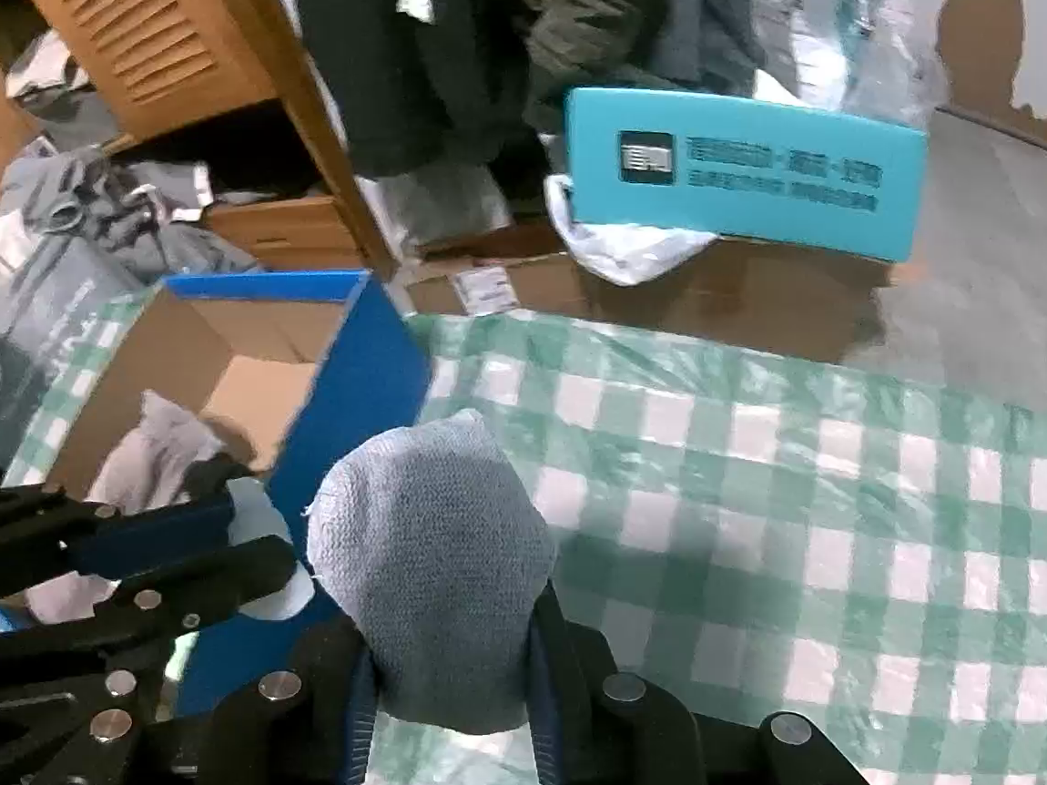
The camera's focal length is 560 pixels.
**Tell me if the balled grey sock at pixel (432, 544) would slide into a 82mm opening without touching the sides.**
yep

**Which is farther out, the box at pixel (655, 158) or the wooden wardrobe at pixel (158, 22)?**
the wooden wardrobe

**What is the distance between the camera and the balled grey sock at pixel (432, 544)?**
9.6cm

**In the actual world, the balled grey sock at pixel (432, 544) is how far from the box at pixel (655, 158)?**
46.6cm

